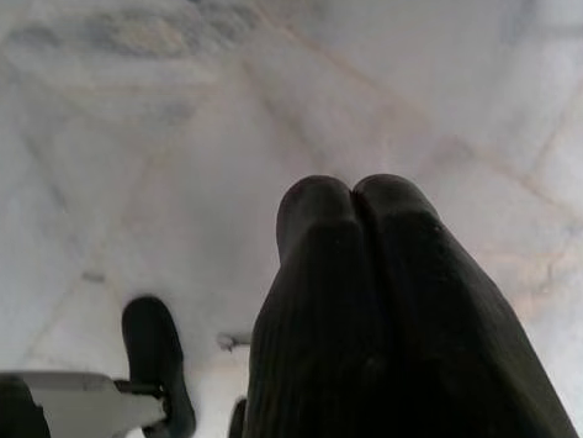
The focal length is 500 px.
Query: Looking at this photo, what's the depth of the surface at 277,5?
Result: about 0.661 metres
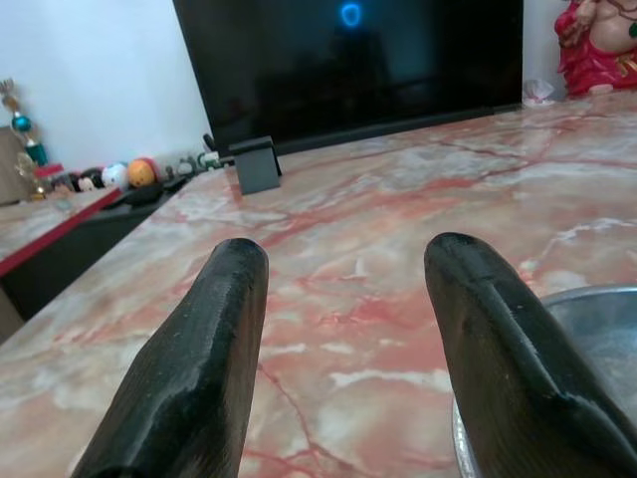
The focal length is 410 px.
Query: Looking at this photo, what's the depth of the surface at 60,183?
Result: about 1.497 metres
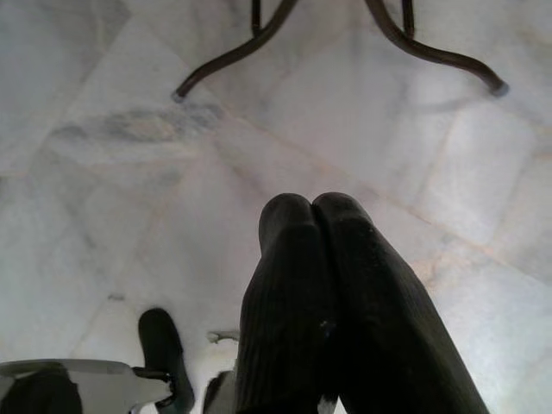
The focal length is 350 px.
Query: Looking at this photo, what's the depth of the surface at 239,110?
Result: about 0.696 metres
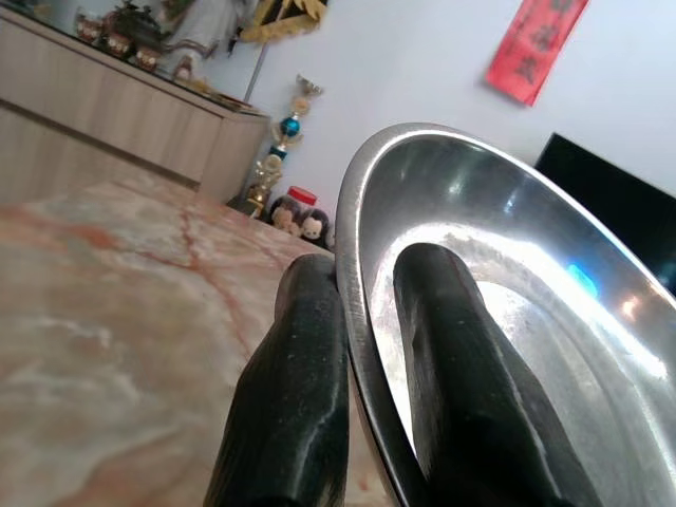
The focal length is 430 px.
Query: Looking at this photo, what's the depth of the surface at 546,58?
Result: about 1.354 metres
